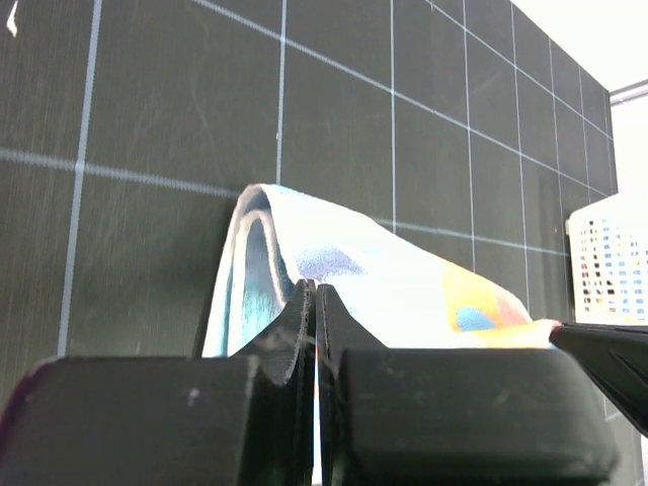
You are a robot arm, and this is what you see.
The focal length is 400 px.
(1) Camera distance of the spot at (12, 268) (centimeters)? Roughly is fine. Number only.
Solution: 16
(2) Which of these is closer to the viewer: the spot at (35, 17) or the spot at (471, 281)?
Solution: spot at (35, 17)
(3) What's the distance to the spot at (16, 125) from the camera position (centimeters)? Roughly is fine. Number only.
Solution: 16
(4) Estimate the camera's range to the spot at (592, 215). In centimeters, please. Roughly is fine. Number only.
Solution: 48
